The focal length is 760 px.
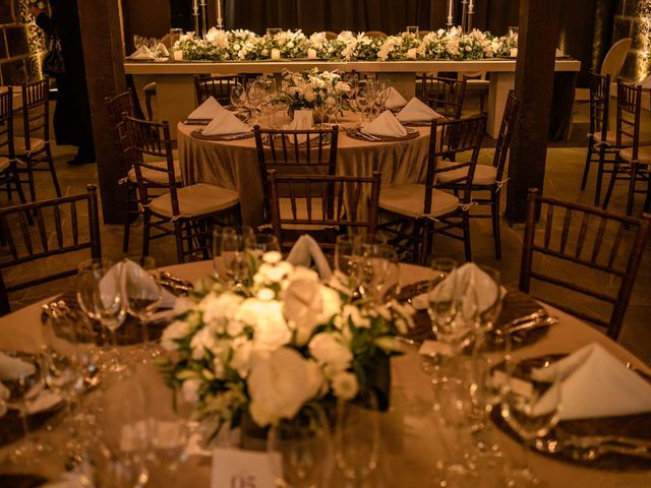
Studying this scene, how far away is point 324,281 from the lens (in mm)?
1879

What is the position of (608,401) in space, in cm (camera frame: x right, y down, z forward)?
(57, 32, 153)

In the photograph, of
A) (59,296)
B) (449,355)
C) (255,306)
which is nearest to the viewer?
(255,306)

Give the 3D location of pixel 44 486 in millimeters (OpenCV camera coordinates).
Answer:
(-484, 418, 1313)

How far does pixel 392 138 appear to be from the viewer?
4195mm

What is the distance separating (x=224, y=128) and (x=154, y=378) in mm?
2754

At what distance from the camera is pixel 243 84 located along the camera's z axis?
5504mm

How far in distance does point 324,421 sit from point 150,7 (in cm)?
1120

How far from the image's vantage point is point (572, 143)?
25.2 ft

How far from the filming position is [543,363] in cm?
170

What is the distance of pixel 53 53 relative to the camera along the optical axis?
7.08m

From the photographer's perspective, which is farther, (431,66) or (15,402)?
(431,66)

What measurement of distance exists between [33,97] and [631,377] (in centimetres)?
486

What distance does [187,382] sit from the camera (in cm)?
134

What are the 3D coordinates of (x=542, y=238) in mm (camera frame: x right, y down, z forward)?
(1389, -36, 4879)

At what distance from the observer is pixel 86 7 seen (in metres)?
4.91

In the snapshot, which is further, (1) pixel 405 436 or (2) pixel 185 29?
(2) pixel 185 29

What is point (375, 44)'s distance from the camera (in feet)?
24.5

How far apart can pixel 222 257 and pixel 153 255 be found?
310 centimetres

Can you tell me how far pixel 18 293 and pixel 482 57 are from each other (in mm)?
5093

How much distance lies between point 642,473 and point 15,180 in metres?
4.85

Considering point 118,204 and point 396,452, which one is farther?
point 118,204

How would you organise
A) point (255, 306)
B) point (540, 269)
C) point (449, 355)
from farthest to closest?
point (540, 269), point (449, 355), point (255, 306)
